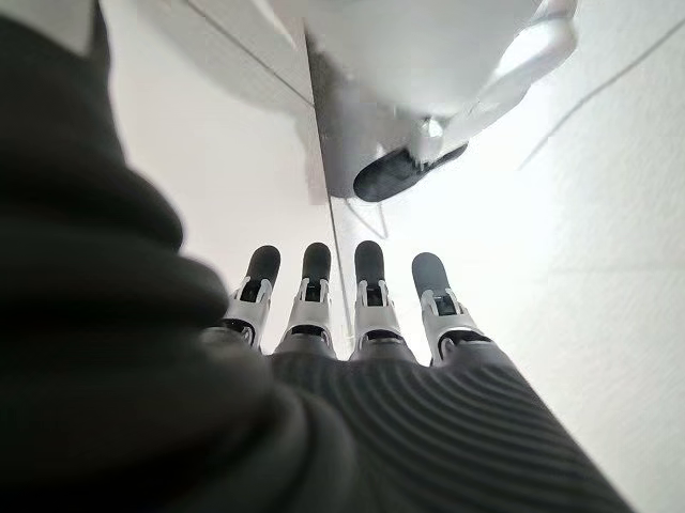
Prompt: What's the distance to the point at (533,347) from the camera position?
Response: 19.4 inches

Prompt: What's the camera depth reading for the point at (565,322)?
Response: 18.8 inches

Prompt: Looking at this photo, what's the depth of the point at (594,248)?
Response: 17.9 inches

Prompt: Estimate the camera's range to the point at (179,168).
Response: 6.9 inches

